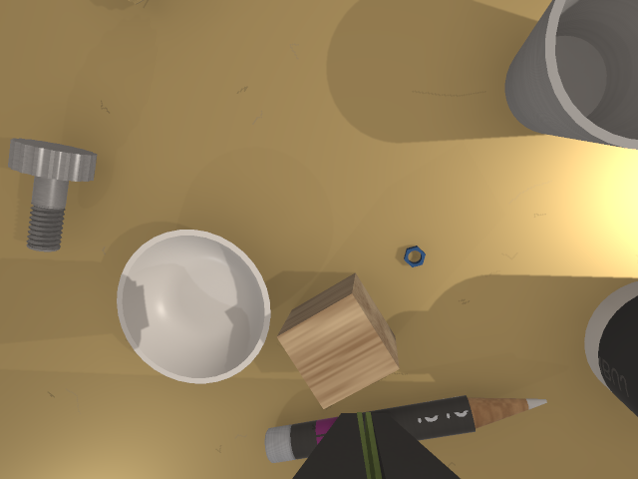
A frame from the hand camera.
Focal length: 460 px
distance from the bowl @ (193, 306) to the marker @ (409, 416) is roughly 13.0 cm
A straight line from the cube @ (339, 341) to the nut @ (416, 262) would be 6.1 cm long.
The distance from the cup @ (583, 71) to the bolt @ (49, 185) is 26.4 cm.
The distance between the lens and the bowl @ (193, 306) is 25.6 cm.
The bolt @ (49, 185) has a depth from the camera of 23.1 cm.
The depth of the nut @ (416, 262) is 23.9 cm.
From the viewpoint of this photo, the cup @ (583, 71) is 21.5 cm away.
The 3D distance between the surface at (270, 425) and the surface at (80, 277) comes to 13.9 cm.
